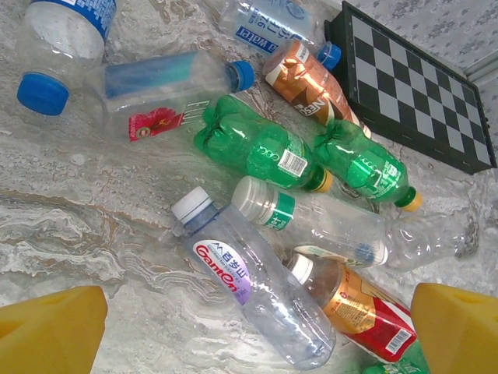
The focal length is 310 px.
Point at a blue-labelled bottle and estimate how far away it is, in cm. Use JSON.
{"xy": [222, 241], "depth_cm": 23.8}
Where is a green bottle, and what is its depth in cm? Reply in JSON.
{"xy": [241, 140], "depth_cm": 26.7}
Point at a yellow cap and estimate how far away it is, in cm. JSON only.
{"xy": [414, 206], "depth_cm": 39.2}
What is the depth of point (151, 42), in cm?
32.1
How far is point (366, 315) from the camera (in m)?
0.280
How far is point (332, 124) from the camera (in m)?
0.361
